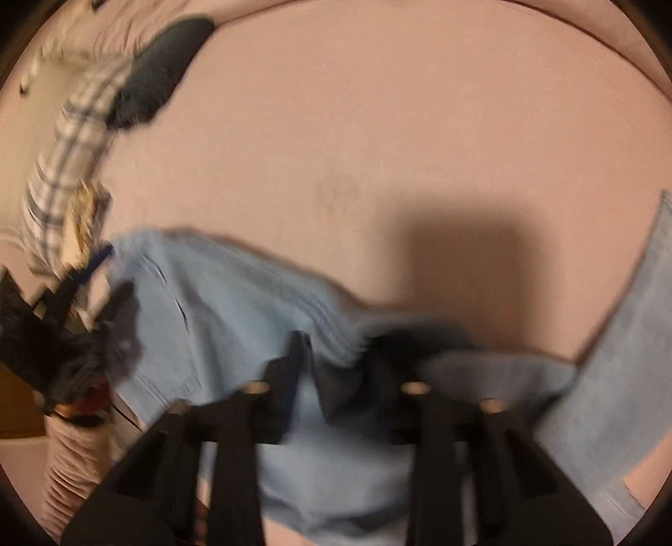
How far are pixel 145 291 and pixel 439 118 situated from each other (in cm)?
27.7

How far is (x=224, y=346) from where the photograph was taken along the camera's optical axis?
0.155m

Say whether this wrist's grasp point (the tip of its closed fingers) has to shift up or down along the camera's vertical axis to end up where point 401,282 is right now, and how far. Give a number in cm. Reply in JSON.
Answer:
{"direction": "up", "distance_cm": 3.2}

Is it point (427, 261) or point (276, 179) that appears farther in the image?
point (276, 179)

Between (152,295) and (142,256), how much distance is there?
0.139 feet

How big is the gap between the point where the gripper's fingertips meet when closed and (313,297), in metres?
0.037

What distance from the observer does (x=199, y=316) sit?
0.161 meters

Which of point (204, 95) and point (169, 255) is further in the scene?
point (204, 95)

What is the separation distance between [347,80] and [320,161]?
9.5cm

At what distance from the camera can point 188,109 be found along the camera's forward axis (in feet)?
0.907

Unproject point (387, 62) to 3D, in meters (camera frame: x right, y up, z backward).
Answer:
(0.047, 0.199, -0.175)

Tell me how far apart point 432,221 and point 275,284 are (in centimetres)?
10.8

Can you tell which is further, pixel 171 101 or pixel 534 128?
pixel 171 101

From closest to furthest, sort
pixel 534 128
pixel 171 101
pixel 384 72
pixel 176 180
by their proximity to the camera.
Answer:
pixel 534 128, pixel 384 72, pixel 176 180, pixel 171 101

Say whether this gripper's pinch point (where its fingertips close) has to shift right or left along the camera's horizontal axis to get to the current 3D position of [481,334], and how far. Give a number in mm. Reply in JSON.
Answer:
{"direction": "right", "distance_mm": 88}

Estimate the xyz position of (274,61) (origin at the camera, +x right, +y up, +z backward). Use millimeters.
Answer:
(-76, 261, -226)

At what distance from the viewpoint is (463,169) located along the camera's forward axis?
14.9 centimetres

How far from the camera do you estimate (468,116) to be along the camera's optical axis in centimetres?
14.8

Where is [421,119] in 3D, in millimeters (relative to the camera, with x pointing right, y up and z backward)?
(64, 118, -161)

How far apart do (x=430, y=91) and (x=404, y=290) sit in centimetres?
16.3

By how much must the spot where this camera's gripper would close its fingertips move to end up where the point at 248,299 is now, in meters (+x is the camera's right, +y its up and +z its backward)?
(-0.058, 0.021, -0.030)

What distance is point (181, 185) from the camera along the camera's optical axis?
24.8 centimetres

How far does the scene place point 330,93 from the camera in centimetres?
19.1

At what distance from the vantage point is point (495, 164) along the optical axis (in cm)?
14.1

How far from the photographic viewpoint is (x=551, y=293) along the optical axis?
0.123 metres

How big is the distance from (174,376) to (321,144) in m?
0.215

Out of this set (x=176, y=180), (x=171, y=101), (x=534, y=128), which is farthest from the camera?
(x=171, y=101)
